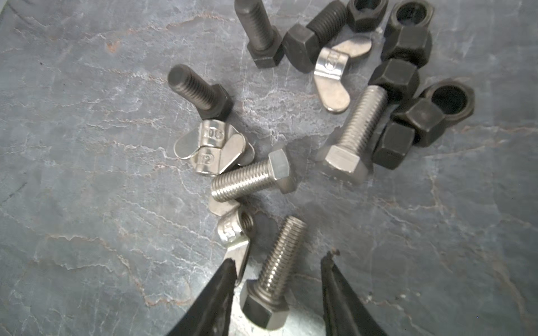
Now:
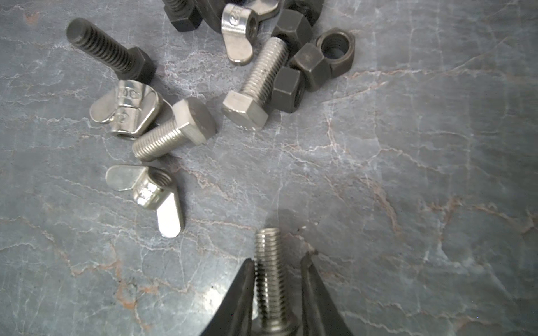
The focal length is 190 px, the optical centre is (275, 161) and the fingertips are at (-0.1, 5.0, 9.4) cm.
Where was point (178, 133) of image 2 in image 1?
[264, 178]
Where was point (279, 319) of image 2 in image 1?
out of view
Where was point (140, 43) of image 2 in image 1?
[217, 77]
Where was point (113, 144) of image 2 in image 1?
[188, 177]
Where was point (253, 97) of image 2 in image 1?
[354, 152]
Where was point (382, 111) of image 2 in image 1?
[502, 174]
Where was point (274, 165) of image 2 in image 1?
[366, 221]
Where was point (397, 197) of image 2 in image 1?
[524, 279]
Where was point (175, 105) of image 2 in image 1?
[270, 155]
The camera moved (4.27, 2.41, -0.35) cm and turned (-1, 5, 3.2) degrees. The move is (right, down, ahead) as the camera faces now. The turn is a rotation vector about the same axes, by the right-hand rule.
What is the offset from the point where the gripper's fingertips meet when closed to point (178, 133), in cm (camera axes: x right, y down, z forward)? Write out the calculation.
Match in image 1: (264, 178)
Lens distortion: small
Without the rotation = (264, 178) rotated by (1, -5, -3.2) degrees = (248, 176)
Parallax in x = 248 - 178 = 70 px
Pixels from centre = 248 - 275 = -27 px
Depth = (focal length × move right - pixels from centre × move ahead) / parallax = (190 × 4.27 - (-27) × (-0.35)) / 70 = (811.3 - 9.45) / 70 = 801.85 / 70 = 11.5 cm
Right of the camera = (x - centre x) × depth / focal length = (178 - 275) × 11.5 / 190 = -5.9 cm
Down from the camera = (y - centre y) × depth / focal length = (133 - 161) × 11.5 / 190 = -1.7 cm
From the fingertips = (right, down, depth) - fingertips = (-5.9, -1.7, 11.5) - (-0.1, 5.0, 9.4) = (-5.8, -6.7, 2.1) cm
Between the fingers? no
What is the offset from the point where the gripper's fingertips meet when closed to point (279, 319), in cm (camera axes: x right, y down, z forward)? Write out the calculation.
Match in image 1: out of view, so can't triangulate
Estimated depth ≈ 8.5 cm
Right of the camera ≈ 0.2 cm
Down from the camera ≈ 6.6 cm
From the fingertips = (right, down, depth) - fingertips = (0.2, 6.6, 8.5) - (-0.1, 5.0, 9.4) = (0.3, 1.6, -0.9) cm
Between the fingers? yes
